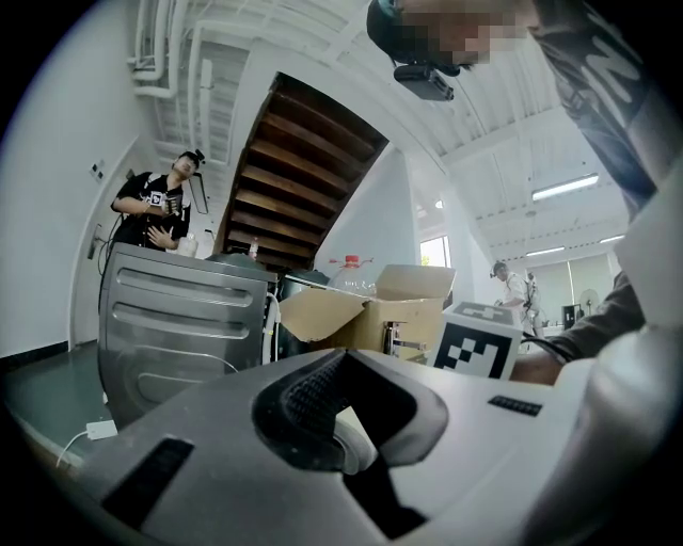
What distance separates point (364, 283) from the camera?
roughly 0.74 metres
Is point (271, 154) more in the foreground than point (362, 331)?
no
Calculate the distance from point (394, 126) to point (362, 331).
roughly 1.77 metres
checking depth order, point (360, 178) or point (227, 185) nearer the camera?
point (360, 178)
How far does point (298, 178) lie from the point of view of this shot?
roughly 1.66 metres
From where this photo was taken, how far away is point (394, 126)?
roughly 1.19 metres
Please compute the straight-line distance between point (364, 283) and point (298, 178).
roughly 1.58 metres
